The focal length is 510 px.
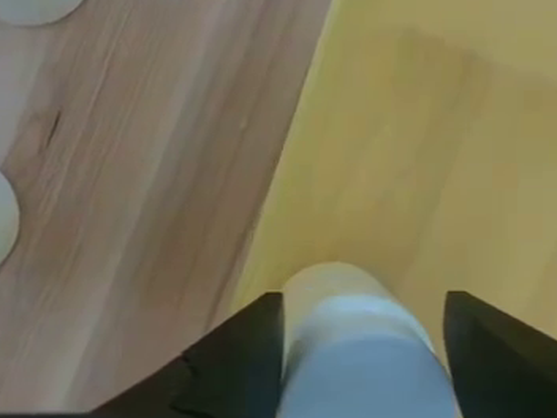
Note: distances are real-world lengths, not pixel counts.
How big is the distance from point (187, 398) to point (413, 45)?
140 mm

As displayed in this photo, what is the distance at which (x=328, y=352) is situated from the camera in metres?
0.09

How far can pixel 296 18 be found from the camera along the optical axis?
0.542ft

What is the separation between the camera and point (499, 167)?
0.17 meters

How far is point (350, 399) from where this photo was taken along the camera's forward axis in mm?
91

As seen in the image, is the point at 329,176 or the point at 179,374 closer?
the point at 179,374

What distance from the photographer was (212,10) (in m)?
0.17

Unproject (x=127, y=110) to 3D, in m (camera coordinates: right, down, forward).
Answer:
(-0.047, -0.031, 0.167)

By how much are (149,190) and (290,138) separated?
4.8cm

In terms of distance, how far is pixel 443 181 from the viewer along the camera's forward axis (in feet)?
0.56

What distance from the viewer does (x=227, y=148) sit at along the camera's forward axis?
168 mm

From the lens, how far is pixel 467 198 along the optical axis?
0.556ft

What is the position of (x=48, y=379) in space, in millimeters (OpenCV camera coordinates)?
(-75, 56, 172)

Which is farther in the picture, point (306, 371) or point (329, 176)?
point (329, 176)

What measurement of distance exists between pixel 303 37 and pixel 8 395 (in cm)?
15.1

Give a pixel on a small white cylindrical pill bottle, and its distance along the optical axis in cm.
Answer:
[359, 387], 9.1 cm

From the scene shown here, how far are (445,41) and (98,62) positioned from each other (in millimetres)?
111

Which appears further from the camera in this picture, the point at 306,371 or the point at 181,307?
the point at 181,307
